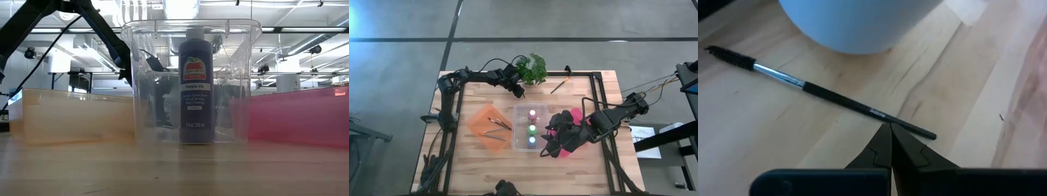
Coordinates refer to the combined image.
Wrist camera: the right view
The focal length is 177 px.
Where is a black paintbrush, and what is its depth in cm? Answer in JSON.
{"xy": [835, 99], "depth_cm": 11.8}
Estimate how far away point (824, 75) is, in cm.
12.1
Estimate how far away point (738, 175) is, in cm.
9.6
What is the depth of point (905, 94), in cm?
14.0
